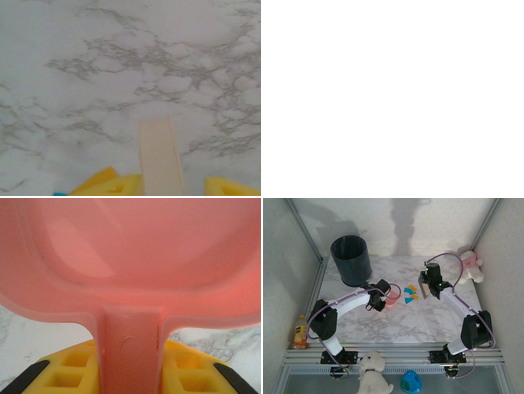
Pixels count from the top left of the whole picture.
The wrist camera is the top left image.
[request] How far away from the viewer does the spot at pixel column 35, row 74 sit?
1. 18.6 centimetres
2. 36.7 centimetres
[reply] 2
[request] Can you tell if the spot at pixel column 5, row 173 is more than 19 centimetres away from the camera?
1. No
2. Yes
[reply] 2
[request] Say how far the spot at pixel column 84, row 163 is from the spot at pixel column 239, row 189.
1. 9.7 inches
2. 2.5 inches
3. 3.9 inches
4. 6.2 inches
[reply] 1
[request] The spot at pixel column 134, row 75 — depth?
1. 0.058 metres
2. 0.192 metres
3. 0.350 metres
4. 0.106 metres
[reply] 3
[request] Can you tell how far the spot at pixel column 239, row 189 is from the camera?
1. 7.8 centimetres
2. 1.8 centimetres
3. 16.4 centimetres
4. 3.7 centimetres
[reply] 1
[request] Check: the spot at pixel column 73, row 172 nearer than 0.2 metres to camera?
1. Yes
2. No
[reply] 2
